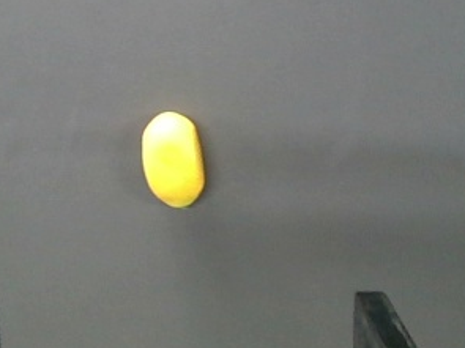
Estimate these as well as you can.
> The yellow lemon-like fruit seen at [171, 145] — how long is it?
8.5 cm
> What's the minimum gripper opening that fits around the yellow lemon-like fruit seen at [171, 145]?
5.1 cm
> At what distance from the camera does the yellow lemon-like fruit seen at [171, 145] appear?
51.2 cm
